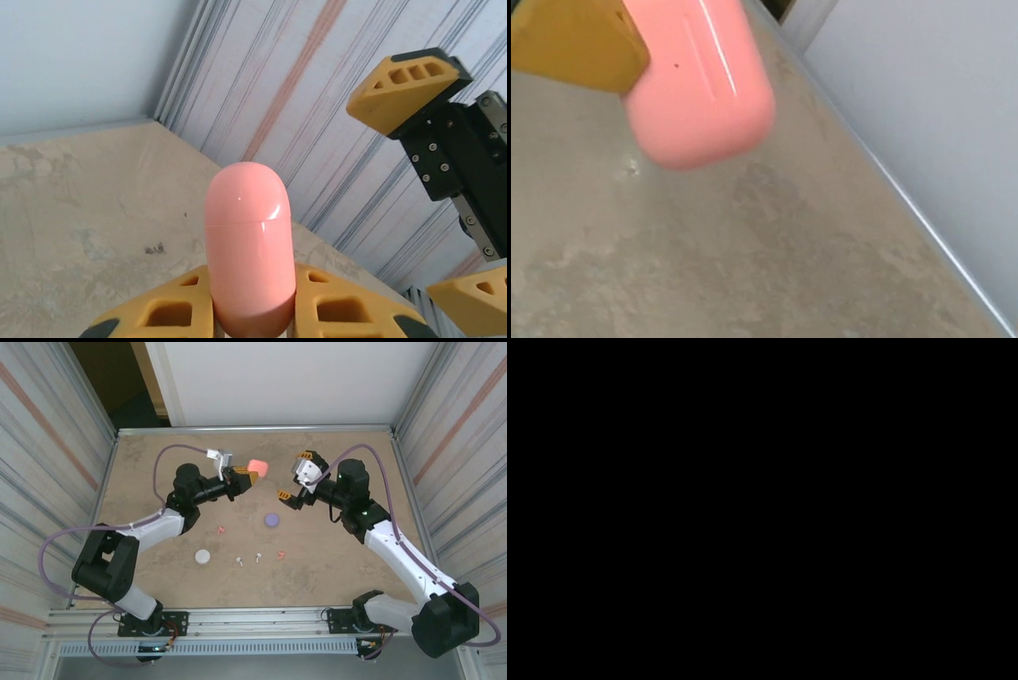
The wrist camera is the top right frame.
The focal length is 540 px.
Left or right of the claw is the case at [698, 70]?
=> Left
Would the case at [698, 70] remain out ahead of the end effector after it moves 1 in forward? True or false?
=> True
